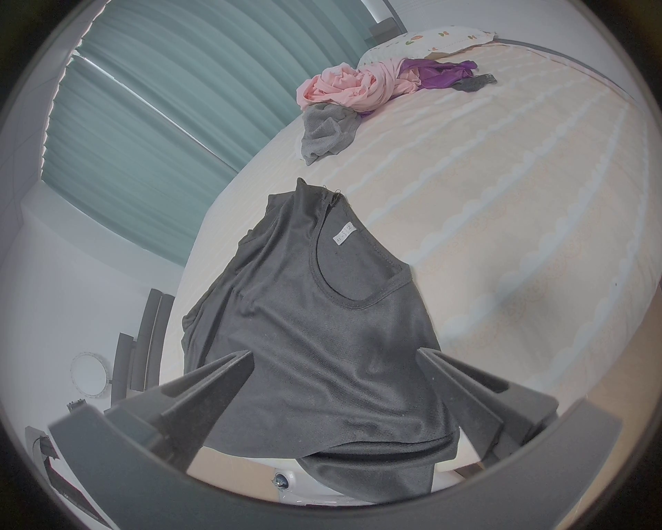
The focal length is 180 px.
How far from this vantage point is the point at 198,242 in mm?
941

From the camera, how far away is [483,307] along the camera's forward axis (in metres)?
0.113

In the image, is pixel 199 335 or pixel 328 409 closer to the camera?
pixel 328 409

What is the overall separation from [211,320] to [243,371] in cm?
35.1

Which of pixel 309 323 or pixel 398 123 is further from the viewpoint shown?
pixel 398 123

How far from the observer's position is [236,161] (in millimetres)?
1305

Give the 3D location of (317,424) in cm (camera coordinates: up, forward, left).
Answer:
(-15.3, 13.5, 1.3)

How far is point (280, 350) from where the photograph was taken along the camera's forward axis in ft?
0.666

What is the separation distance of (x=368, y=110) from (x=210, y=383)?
54.8cm

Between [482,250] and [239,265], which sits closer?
[482,250]

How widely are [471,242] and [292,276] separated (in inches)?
8.71

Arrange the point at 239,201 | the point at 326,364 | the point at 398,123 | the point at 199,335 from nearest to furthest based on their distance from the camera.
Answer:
the point at 326,364 → the point at 398,123 → the point at 199,335 → the point at 239,201

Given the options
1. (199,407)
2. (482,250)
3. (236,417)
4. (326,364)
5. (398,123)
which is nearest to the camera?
(199,407)

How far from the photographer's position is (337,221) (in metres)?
0.247

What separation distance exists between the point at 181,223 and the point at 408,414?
2372mm

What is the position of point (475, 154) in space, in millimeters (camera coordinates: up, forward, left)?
(138, 162, -180)

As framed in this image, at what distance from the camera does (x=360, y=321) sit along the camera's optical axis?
169 millimetres

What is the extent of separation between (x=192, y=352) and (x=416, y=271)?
54.4 centimetres

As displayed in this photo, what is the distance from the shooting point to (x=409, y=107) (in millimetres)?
285

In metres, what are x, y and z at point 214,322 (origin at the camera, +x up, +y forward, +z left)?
(-0.123, 0.327, 0.249)

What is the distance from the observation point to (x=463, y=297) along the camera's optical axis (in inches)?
4.96

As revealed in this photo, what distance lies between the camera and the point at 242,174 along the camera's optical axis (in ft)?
3.249

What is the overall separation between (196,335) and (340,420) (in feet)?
1.458
